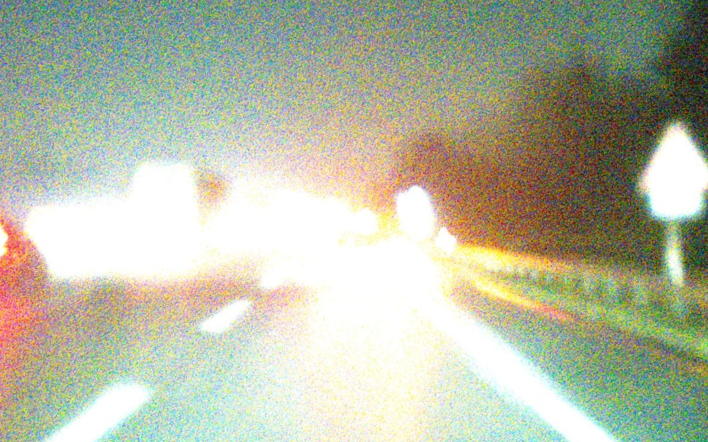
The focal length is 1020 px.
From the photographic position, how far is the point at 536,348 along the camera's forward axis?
13441 millimetres

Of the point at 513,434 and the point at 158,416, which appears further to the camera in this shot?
the point at 158,416

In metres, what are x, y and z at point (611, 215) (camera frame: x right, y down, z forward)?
(4.51, -0.09, 17.80)

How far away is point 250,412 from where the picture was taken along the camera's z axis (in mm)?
8704

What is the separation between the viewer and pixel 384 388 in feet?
32.2

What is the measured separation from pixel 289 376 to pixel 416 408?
1.96 meters

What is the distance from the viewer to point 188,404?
29.0ft

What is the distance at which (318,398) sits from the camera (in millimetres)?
9095

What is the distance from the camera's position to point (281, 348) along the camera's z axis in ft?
42.1

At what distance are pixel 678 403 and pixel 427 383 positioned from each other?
2406mm

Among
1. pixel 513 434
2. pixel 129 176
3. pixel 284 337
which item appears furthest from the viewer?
pixel 129 176

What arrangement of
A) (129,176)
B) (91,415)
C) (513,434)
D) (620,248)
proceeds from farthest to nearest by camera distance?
(129,176) > (620,248) > (91,415) > (513,434)

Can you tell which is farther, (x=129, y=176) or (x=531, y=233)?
(x=129, y=176)

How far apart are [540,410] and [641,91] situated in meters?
10.0

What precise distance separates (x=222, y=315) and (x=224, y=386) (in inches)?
318

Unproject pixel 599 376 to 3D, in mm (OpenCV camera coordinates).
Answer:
(2600, 1579, 10799)

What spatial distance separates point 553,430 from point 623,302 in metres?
13.0

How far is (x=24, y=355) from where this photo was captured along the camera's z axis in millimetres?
12161

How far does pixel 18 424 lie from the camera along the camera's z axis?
780 centimetres

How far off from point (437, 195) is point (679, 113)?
62207 mm

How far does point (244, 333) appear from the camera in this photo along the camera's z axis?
49.2 ft

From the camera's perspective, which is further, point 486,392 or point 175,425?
point 486,392

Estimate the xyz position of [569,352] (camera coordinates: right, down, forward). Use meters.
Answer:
(2.70, 1.57, 12.75)
